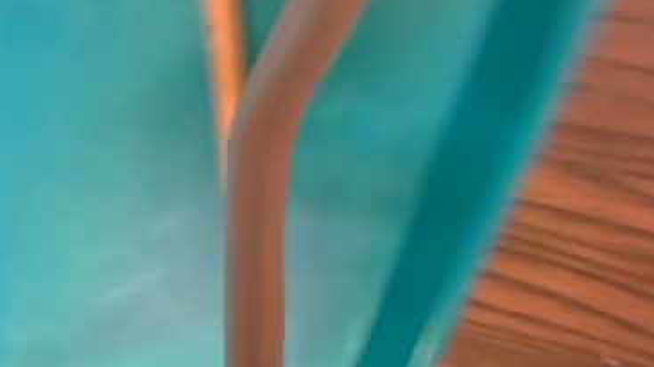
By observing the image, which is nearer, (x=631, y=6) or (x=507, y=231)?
(x=631, y=6)

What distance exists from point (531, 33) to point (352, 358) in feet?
0.322

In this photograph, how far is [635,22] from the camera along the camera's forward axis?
140 millimetres

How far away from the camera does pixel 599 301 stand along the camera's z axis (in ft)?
0.555

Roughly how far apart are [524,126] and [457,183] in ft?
0.066

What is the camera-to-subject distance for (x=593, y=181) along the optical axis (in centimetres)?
15.5

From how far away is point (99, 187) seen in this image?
0.484ft

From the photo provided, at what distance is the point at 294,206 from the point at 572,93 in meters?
0.071

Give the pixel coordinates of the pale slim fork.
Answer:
(260, 233)

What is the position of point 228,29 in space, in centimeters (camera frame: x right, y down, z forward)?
(-2.3, -3.5, 13.4)

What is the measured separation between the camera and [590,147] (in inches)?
5.95

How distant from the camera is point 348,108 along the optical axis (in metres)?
0.143

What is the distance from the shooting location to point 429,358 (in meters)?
0.172

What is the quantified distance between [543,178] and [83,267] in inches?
4.93

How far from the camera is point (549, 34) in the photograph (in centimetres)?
13.8

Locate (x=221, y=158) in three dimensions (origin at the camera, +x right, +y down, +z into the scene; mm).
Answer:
(-27, -6, 146)
